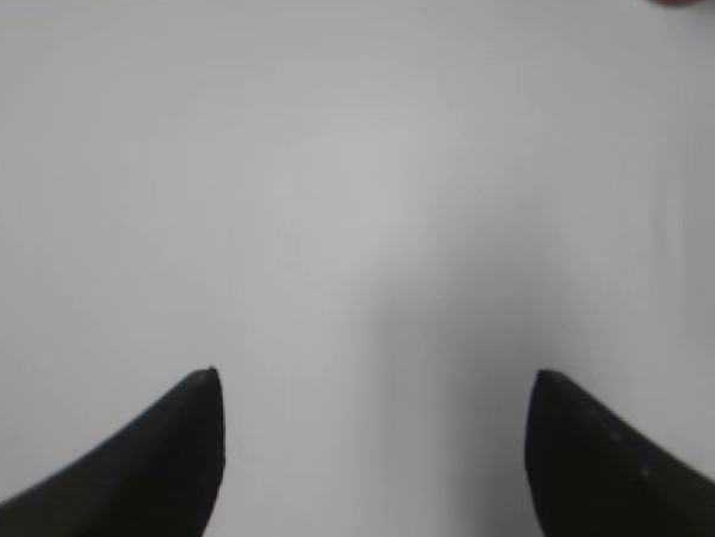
pixel column 144, row 321 camera range	38 centimetres
range to pixel column 618, row 97	34 centimetres
camera-to-pixel column 103, row 78 distance	38 centimetres
more distant: pixel column 428, row 484 or pixel column 569, row 518	pixel column 428, row 484
pixel column 397, row 153–pixel column 618, row 97 distance	13 centimetres
range to pixel column 67, row 234	38 centimetres
camera-to-pixel column 397, row 153 distance	35 centimetres
